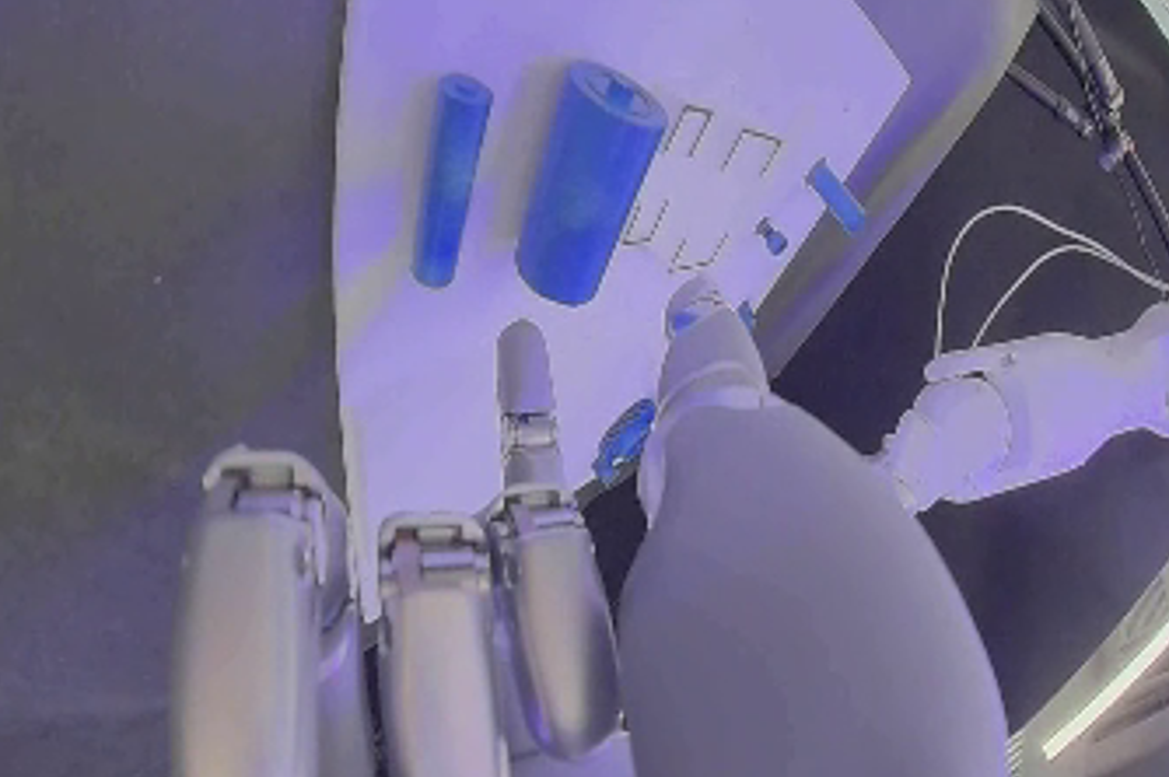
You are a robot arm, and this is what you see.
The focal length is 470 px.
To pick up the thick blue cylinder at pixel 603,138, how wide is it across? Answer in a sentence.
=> A gripper closing on the thick blue cylinder at pixel 603,138 needs an opening of about 0.029 m.
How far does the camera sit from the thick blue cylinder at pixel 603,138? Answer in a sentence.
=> The thick blue cylinder at pixel 603,138 is at a depth of 0.121 m.
